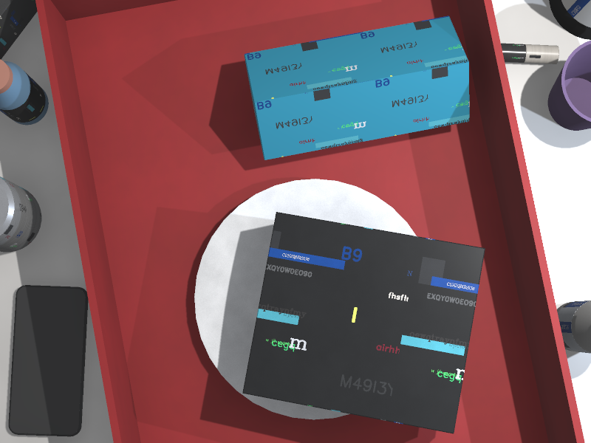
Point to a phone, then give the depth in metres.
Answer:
[48, 360], 1.103 metres

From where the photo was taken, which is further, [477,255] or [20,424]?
[20,424]

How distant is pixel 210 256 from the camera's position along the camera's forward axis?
109.9 centimetres

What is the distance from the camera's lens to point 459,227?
1.123 meters

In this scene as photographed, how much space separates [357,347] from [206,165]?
0.249m

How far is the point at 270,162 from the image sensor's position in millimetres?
1127

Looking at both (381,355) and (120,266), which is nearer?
(381,355)

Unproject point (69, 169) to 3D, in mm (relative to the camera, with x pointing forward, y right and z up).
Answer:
(1006, -198, 46)

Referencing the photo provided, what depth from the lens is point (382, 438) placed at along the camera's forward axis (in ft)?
3.625

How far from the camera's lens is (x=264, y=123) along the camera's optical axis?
3.438 ft

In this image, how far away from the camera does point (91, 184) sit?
1.098 m

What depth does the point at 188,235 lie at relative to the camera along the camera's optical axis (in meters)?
1.120

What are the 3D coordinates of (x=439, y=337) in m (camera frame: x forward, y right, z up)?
(1.002, 0.126, -0.101)

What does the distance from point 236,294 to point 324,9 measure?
0.974 ft

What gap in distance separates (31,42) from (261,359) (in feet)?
1.312

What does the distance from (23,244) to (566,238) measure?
0.528 meters

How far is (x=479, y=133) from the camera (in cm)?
113.2
